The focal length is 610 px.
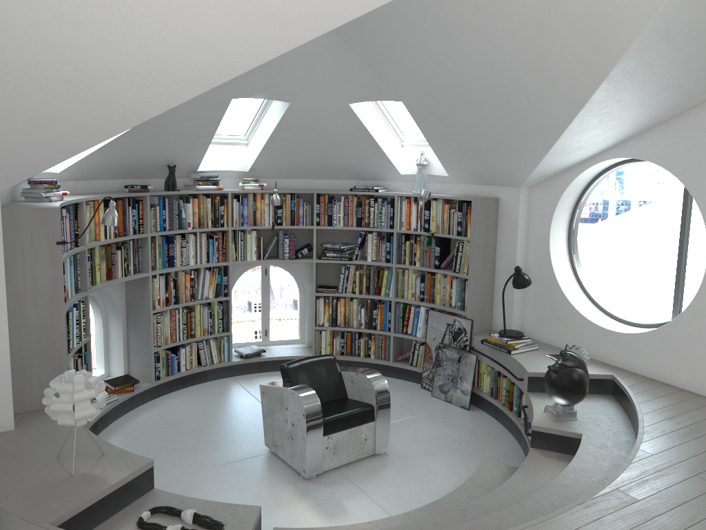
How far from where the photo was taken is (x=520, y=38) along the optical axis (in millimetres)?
3770

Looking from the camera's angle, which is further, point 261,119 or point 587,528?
point 261,119

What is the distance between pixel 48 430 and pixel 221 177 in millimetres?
3515

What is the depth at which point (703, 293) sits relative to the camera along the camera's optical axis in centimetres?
456

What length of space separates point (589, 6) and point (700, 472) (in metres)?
2.65

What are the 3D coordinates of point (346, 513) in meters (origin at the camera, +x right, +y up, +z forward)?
(-0.04, -1.83, 4.19)

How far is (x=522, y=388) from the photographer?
5.21 meters

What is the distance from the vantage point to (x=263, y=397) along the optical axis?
5.05 metres

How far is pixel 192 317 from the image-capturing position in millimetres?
6400

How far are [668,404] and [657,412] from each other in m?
0.22

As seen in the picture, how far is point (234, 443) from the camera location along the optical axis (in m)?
5.19

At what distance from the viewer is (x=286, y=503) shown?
14.1ft

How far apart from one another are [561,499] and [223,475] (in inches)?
98.4

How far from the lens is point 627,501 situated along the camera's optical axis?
3141 millimetres

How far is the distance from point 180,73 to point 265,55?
390 millimetres

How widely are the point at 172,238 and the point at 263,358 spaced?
1.72 m

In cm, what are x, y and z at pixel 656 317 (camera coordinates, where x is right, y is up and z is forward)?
(1076, -252, 2169)

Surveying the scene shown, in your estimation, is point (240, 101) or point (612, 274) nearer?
point (240, 101)

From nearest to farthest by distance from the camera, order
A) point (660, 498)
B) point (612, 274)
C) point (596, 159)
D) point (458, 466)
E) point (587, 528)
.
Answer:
1. point (587, 528)
2. point (660, 498)
3. point (458, 466)
4. point (596, 159)
5. point (612, 274)

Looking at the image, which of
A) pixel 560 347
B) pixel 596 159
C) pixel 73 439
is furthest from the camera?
pixel 560 347

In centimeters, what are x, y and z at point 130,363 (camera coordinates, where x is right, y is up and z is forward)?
(-224, -118, 617)

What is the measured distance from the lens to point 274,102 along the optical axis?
607 centimetres
